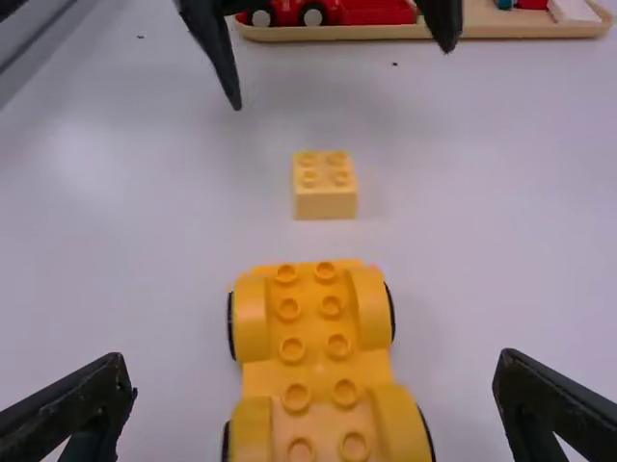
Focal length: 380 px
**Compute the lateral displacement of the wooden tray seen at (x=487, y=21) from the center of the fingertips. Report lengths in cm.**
18.1 cm right

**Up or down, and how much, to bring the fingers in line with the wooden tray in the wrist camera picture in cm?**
10.3 cm up

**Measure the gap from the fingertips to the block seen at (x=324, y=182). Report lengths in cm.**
11.5 cm

